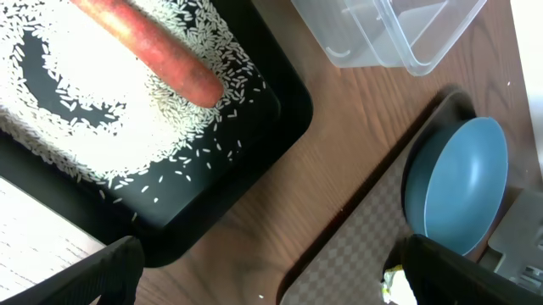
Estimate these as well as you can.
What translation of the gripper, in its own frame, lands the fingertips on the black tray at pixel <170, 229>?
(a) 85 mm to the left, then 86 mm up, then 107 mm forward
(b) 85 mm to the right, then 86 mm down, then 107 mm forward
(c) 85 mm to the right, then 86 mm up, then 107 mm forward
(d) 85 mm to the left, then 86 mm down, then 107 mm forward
(d)

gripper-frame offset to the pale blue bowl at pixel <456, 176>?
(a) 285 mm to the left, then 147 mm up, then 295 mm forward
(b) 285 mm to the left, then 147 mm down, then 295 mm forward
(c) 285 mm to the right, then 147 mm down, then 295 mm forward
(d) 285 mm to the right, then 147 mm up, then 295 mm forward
(c)

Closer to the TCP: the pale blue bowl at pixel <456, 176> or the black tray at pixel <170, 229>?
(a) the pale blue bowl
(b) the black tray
(b)

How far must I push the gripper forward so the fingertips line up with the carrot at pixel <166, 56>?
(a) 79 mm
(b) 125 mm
(b)

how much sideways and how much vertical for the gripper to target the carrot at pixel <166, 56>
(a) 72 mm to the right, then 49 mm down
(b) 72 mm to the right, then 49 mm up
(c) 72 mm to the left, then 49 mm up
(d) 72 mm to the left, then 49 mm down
(c)

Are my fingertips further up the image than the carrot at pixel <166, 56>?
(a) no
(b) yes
(a)

